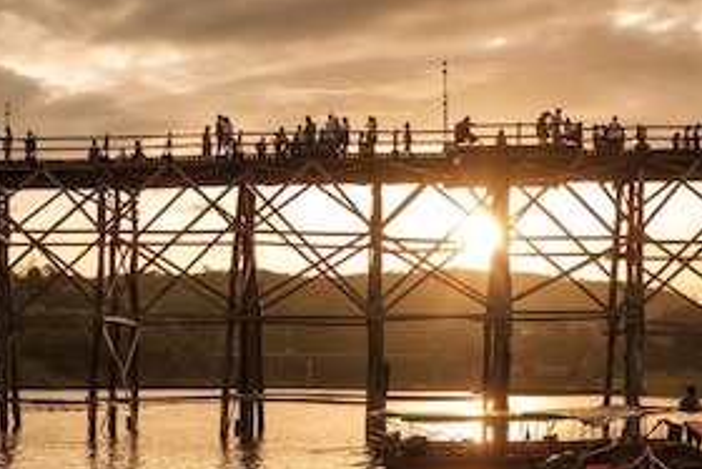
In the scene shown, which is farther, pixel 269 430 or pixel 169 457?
pixel 269 430

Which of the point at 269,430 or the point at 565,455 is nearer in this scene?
the point at 565,455

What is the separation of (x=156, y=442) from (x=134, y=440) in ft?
3.44

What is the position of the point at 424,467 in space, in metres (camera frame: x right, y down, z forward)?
(2.46, 7.82, 44.64)

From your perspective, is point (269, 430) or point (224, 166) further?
point (269, 430)

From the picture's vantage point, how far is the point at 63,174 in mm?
54135

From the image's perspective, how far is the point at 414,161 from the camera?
171 feet

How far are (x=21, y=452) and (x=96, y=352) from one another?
694 cm

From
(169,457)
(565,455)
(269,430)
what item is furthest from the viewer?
(269,430)

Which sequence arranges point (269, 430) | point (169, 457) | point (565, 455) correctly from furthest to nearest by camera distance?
point (269, 430) > point (169, 457) > point (565, 455)

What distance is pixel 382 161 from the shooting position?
52.1 m

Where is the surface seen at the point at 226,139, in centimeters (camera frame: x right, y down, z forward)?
(-497, -380, 5278)

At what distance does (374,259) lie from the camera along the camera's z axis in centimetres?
5203

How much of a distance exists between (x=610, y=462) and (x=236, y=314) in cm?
1735

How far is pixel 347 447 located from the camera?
58292 mm

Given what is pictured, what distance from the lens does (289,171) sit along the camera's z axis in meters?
53.2

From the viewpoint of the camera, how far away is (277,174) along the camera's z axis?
175 ft

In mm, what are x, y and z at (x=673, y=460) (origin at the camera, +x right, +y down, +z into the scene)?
(10374, 7309, 43696)

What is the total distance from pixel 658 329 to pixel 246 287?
53.6 feet

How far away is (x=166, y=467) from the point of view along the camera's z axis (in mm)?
46220

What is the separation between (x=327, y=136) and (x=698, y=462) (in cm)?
1891

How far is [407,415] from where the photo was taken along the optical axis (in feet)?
146

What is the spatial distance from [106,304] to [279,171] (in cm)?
920
